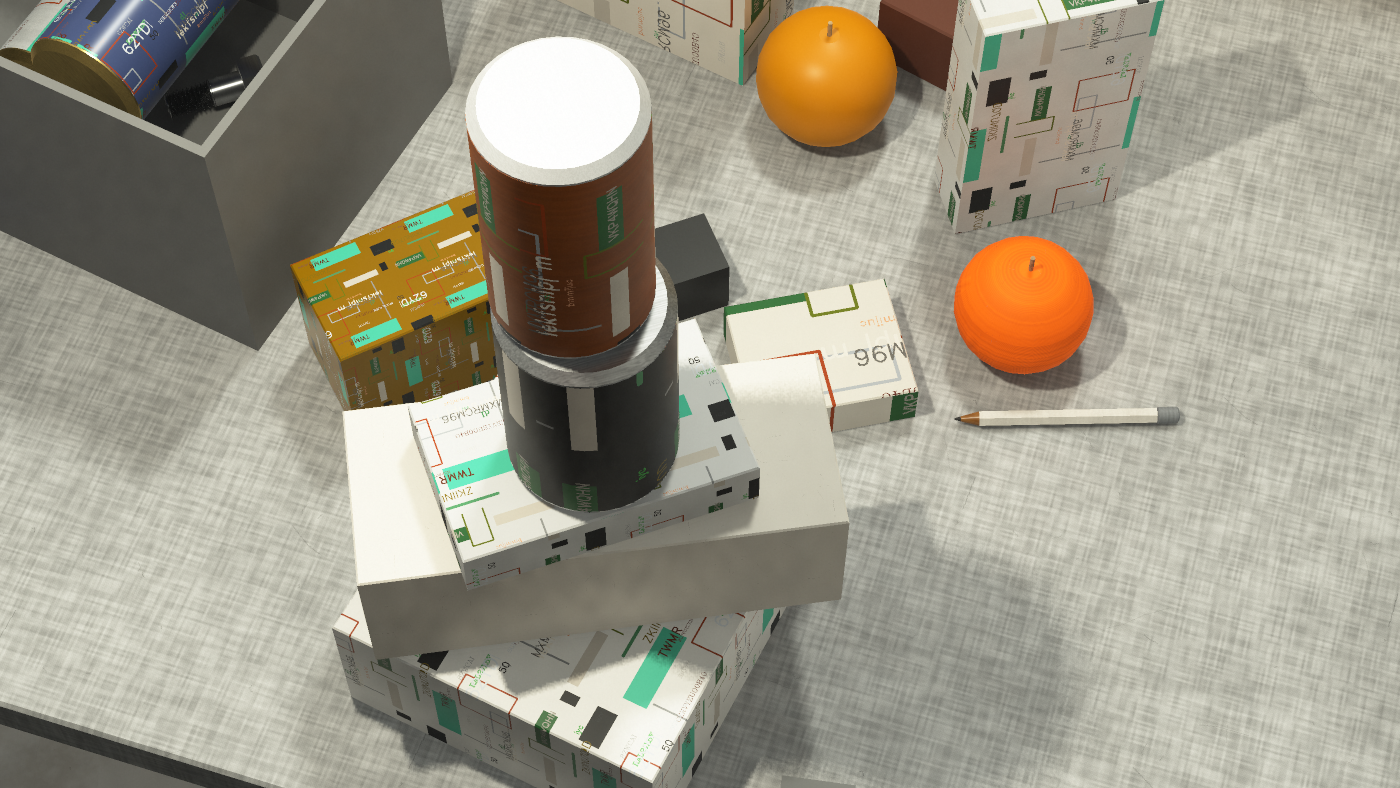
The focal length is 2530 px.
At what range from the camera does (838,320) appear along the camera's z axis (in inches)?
51.26

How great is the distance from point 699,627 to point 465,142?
0.366m

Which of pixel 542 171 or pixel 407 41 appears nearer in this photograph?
pixel 542 171

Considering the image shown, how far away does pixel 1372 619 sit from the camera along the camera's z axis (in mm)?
1244

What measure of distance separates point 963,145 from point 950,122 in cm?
2.1

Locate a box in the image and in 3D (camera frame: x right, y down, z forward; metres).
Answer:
(401, 309), at (-0.148, -0.042, 1.248)

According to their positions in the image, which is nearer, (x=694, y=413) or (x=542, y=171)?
(x=542, y=171)

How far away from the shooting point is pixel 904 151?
4.565 ft

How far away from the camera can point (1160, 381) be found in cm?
131.5

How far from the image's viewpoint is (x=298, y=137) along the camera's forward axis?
1.262 m

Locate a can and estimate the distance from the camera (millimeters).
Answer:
(564,194), 882 millimeters

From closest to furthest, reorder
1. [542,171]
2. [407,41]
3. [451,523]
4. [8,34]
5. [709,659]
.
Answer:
[542,171], [451,523], [709,659], [407,41], [8,34]

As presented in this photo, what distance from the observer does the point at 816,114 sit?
1345 mm

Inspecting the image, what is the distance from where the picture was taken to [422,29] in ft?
4.419

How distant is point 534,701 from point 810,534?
0.149 metres

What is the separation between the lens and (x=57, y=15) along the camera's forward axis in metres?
1.342

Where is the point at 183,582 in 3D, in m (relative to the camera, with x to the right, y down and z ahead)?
(-0.256, 0.094, 1.254)

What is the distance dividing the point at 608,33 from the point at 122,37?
28.8 cm

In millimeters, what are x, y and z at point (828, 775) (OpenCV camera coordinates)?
(61, 181, 1201)
